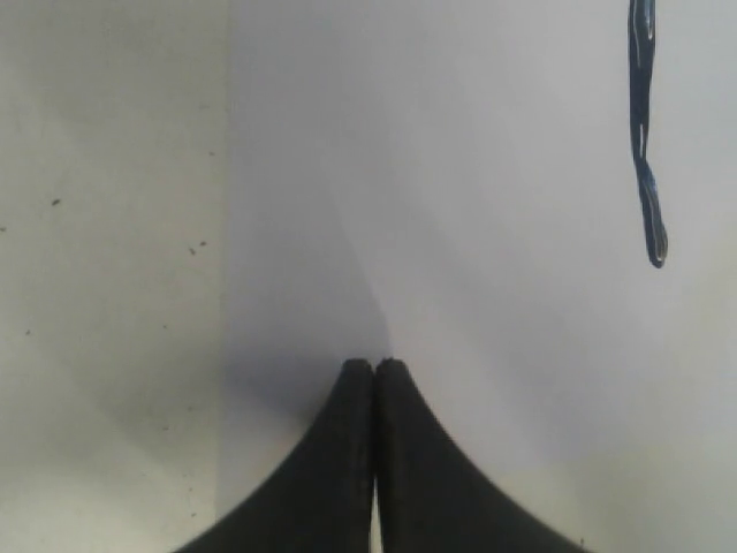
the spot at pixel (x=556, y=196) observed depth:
146 millimeters.
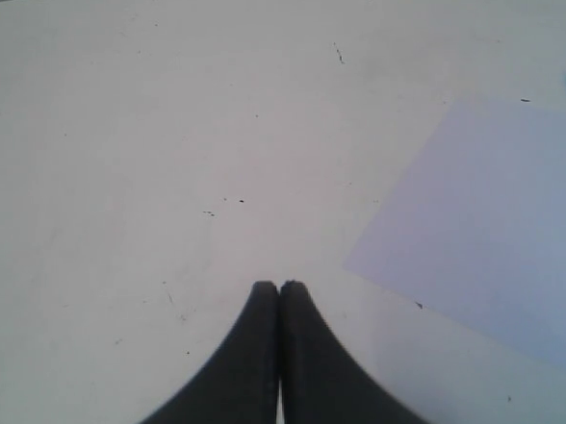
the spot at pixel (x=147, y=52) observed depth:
484 millimeters.
